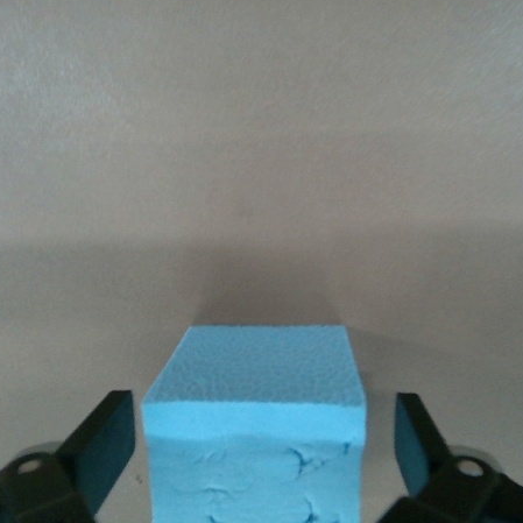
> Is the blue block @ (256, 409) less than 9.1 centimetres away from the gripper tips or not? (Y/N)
Y
